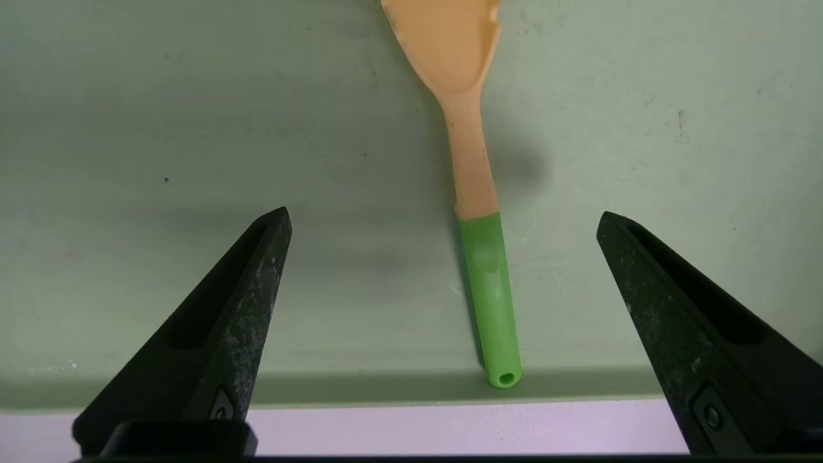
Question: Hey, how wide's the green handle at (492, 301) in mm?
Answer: around 14 millimeters

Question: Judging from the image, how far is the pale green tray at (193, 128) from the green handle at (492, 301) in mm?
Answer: around 118 millimeters

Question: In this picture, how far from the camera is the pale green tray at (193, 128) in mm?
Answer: around 135 millimeters

